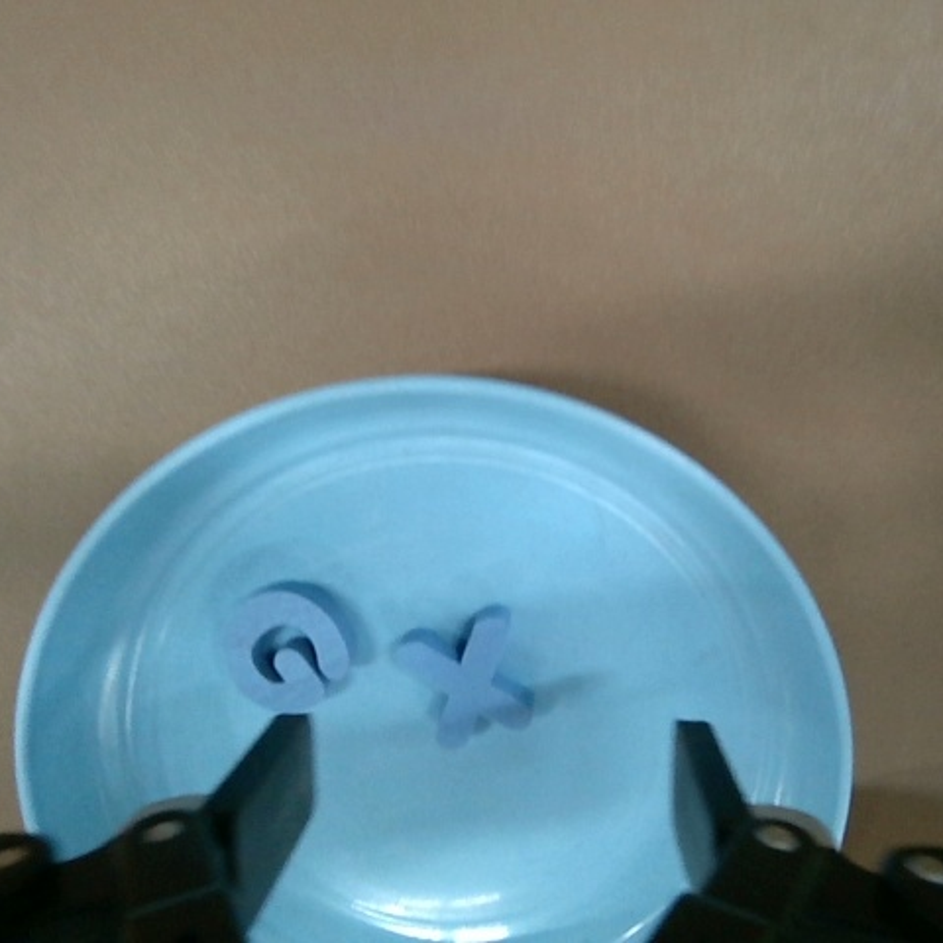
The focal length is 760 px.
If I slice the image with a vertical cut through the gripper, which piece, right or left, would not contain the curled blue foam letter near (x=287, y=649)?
right
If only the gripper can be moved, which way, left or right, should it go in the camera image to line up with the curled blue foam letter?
left
